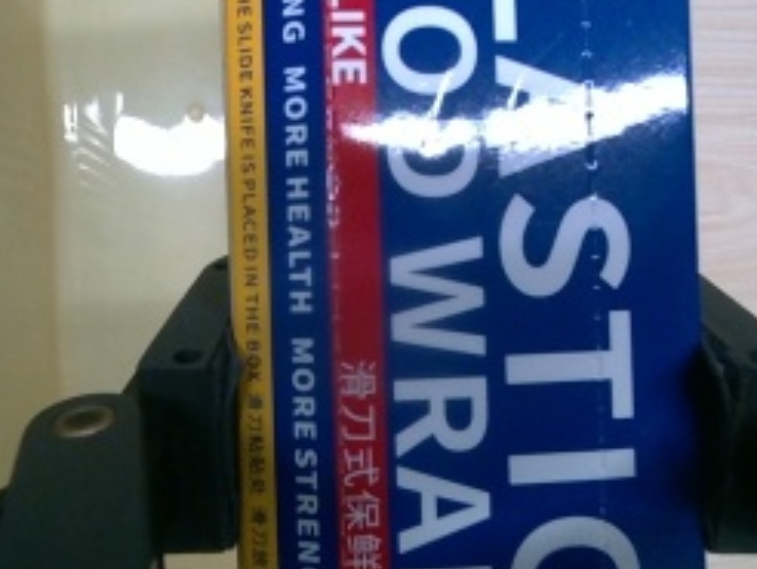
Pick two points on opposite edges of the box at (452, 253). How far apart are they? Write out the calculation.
Physical size ≈ 5.5 cm
Edge pixels: (233, 259), (695, 247)
Apparent size = √((695 - 233)² + (259 - 247)²) = 462 px
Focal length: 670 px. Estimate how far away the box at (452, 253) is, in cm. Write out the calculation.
Depth = focal length · physical size / apparent size = 670 · 5.5 / 462 = 8.0 cm
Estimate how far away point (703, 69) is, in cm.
38.8
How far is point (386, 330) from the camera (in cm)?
7.8
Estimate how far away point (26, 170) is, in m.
0.294
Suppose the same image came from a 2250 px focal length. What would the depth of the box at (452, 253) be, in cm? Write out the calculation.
Depth = focal length · physical size / apparent size = 2250 · 5.5 / 462 = 26.8 cm
